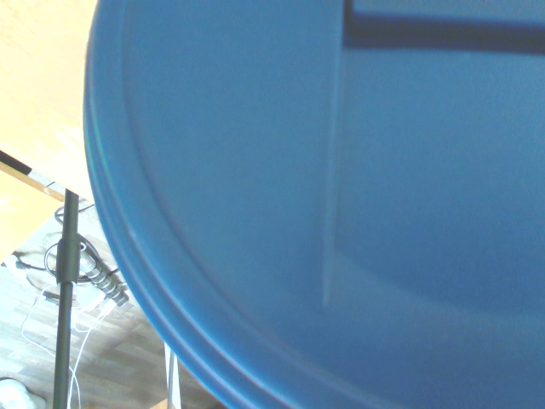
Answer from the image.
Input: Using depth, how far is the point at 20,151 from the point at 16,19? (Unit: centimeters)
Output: 10.0 cm
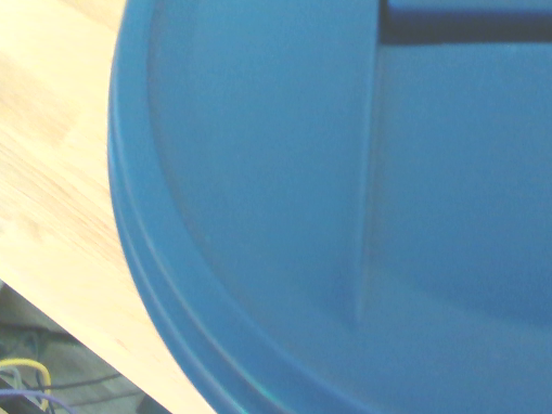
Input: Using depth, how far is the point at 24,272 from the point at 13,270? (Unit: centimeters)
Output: 1.1 cm
